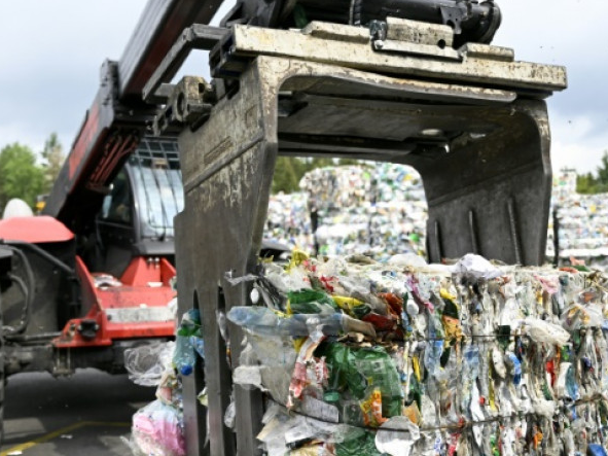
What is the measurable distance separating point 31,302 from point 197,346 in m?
3.66

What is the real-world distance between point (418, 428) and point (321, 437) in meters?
0.28

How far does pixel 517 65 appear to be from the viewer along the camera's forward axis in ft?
8.85

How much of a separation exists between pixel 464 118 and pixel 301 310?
1.18 meters

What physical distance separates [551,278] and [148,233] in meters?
4.61

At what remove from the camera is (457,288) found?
7.90 ft

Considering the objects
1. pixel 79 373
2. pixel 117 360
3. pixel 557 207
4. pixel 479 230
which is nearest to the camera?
pixel 479 230

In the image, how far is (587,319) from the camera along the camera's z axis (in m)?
2.65

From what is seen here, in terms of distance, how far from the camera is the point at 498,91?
2688 mm

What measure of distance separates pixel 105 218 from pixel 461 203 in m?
4.70

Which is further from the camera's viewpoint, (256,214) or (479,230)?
(479,230)

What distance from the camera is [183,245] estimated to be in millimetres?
3112

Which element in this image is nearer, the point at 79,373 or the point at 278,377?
the point at 278,377

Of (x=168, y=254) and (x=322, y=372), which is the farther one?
(x=168, y=254)

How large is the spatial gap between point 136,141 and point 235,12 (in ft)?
11.0

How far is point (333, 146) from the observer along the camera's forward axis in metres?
3.36

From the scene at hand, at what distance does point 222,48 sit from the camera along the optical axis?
7.77 feet

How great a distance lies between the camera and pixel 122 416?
716cm

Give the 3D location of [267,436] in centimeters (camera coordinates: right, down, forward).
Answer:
(-11, 63, 234)

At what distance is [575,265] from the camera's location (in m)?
3.05

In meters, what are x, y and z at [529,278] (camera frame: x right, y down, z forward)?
(0.76, 0.17, 2.56)

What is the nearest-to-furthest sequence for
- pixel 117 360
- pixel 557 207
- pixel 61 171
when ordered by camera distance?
pixel 117 360
pixel 61 171
pixel 557 207

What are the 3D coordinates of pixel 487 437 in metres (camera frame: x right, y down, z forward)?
(0.58, 0.66, 2.39)
